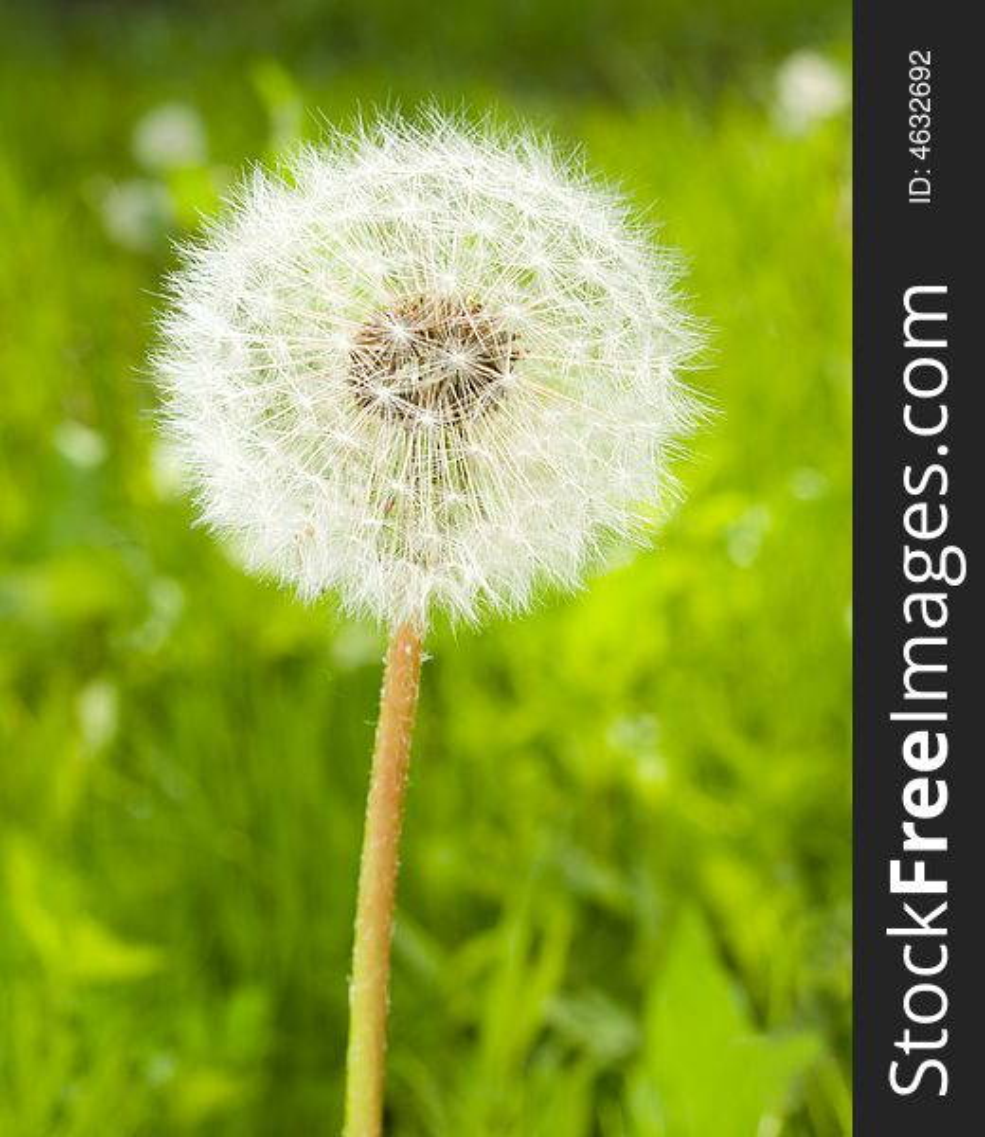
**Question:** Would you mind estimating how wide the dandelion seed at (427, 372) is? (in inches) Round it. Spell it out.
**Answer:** two inches

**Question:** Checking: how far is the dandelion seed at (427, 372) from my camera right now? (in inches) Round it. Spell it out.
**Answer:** eight inches

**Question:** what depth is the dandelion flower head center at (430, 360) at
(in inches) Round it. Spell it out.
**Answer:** eight inches

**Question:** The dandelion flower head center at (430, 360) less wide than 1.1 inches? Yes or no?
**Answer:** yes

